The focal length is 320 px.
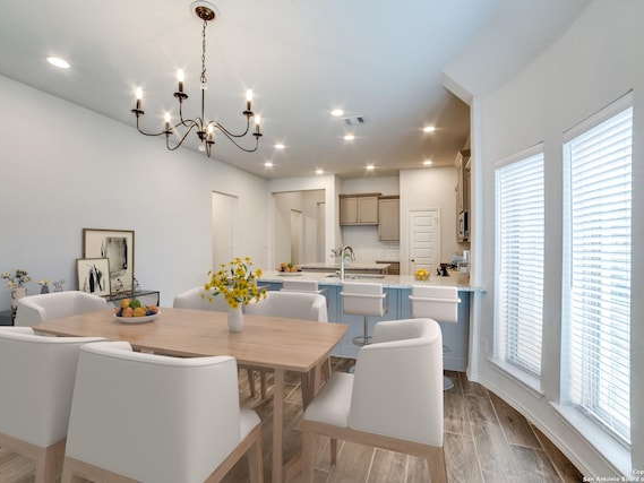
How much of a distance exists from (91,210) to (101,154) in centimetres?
70

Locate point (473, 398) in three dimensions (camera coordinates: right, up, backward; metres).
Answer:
(1.28, -1.33, -2.70)

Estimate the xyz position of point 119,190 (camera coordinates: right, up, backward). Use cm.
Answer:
(-257, 65, -399)

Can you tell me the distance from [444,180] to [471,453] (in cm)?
547

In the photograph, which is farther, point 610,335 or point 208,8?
point 208,8

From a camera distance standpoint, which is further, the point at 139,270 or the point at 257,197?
the point at 257,197

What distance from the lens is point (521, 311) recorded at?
8.48ft

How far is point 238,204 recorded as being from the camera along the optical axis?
21.5 ft

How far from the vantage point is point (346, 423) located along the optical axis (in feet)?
4.56

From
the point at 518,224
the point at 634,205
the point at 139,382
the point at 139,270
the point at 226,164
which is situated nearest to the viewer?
the point at 139,382

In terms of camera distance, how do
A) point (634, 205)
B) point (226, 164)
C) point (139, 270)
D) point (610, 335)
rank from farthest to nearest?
point (226, 164) → point (139, 270) → point (610, 335) → point (634, 205)

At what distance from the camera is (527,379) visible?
2.42m

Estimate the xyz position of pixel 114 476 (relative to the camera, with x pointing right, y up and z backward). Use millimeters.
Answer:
(-701, -796, -1067)

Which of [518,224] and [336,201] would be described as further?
[336,201]

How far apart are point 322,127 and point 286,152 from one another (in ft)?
4.26

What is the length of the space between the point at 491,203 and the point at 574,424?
69.6 inches

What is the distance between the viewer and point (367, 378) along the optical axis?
1.33m

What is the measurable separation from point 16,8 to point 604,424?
4.38m

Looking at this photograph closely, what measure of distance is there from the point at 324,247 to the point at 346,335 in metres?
4.37

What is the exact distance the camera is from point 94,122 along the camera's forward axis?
370 cm

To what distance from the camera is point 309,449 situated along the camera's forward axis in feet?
4.70

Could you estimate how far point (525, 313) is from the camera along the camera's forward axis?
2.53 meters

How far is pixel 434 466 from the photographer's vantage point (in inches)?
50.5
